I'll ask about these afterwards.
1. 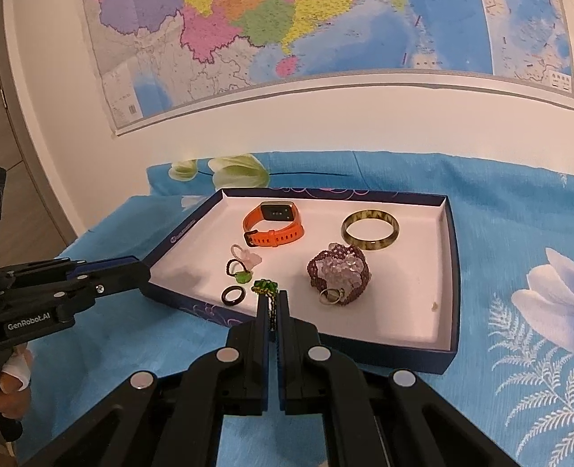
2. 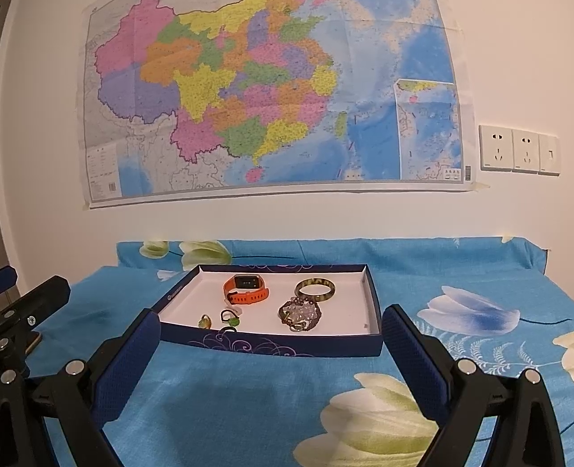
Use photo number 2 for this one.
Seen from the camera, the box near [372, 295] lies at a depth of 36 centimetres.
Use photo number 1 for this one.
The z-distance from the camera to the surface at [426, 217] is 27 centimetres.
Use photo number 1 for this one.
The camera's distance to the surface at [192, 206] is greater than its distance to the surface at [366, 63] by 14 centimetres.
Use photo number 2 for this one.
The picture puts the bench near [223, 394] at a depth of 23 centimetres.
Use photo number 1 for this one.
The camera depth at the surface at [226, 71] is 37 centimetres.
